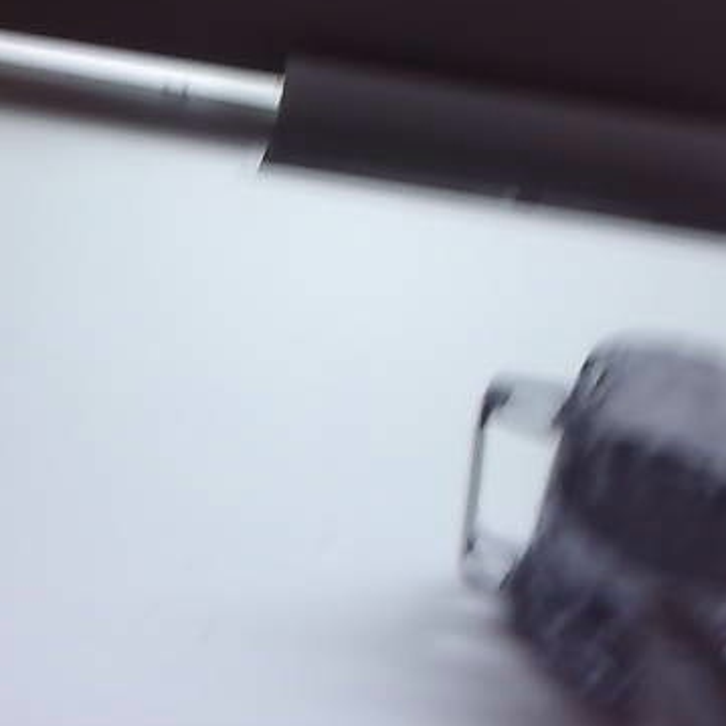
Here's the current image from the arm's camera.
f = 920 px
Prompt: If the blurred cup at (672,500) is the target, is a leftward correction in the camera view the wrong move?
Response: yes

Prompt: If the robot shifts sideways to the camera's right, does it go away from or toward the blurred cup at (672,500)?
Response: toward

